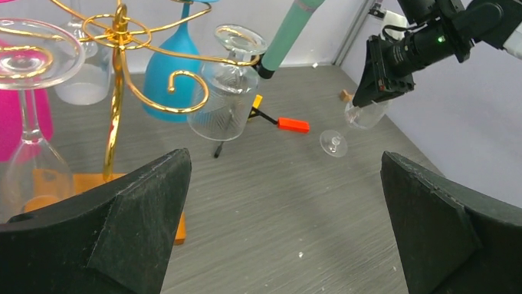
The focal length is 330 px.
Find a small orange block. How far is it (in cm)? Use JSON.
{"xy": [287, 124], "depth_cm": 78.3}
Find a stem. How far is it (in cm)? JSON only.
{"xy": [31, 134], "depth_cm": 24.7}
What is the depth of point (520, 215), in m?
0.076
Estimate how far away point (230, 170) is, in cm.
63.7
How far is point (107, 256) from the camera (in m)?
0.082
